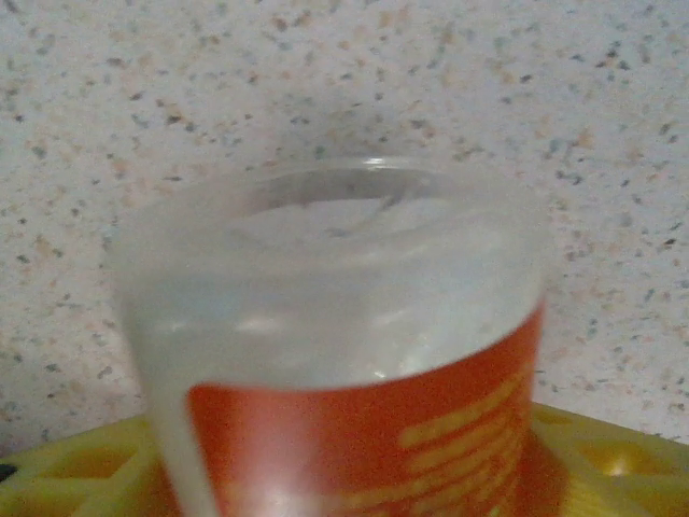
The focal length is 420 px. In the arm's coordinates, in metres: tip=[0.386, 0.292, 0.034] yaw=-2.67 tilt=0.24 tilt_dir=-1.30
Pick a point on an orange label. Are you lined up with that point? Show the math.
Orange label: at (345, 436)
Where the gripper would land: (348, 374)
Gap right in the picture ≈ -0.003 m
Gap up in the picture ≈ 0.021 m (measured parallel to the ground, though from here the point appears below the landing spot)
Picture right, in the arm's axes = (cos(yaw), sin(yaw)) = (cos(-2.67), sin(-2.67)) = (-0.891, -0.454)
Picture up, in the arm's axes = (-sin(yaw), cos(yaw)) = (0.454, -0.891)
Move = gap right * picture right + gap up * picture up = -0.003 * (-0.891, -0.454) + 0.021 * (0.454, -0.891) = (0.012, -0.017) m
New position = tip + move = (0.386, 0.292) + (0.012, -0.017) = (0.398, 0.275) m
Length of the move = sqrt(0.012^2 + (-0.017)^2) = 0.021 m
Lined up (within 0.02 m)? 0.021 >= 0.02, so no
